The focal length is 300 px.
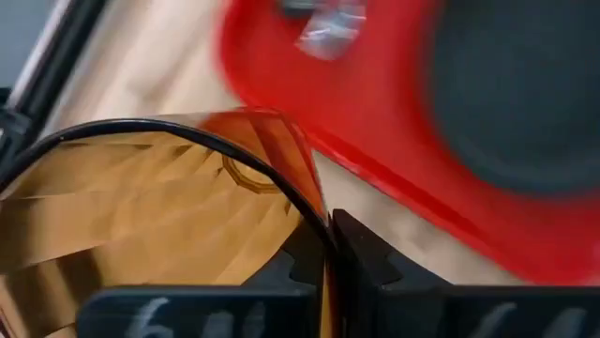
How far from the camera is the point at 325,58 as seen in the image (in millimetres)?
293

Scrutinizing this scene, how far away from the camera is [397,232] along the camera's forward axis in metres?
0.31

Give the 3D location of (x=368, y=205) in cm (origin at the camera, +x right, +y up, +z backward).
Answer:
(6.8, -3.4, -31.1)

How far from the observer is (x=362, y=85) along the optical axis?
29.5 cm

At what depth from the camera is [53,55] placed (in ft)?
0.96

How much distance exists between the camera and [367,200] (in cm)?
31.1

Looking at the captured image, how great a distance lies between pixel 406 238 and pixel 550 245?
14.5cm

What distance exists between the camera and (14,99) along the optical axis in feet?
0.96

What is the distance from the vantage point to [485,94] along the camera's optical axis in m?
0.29

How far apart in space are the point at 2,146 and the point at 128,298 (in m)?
0.38

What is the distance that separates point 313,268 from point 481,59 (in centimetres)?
30.4

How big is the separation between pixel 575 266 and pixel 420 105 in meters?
0.22

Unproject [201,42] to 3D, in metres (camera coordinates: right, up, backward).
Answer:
(-0.100, 0.127, -0.298)

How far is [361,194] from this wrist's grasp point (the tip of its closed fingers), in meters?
0.21

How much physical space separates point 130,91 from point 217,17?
11.4 cm

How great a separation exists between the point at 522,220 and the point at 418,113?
15.2 centimetres

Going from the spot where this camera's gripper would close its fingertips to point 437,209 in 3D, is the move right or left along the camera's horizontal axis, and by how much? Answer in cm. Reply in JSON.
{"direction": "right", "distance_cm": 12.1}

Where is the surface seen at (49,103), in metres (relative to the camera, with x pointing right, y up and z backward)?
(-0.257, 0.069, -0.305)

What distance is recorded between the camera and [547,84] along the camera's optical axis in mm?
286

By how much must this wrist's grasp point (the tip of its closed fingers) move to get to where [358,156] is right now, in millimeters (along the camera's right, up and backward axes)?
(45, 34, -188)

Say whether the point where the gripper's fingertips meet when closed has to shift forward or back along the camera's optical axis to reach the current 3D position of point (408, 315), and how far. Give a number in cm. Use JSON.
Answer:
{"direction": "back", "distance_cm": 6.3}

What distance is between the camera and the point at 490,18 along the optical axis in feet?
0.92
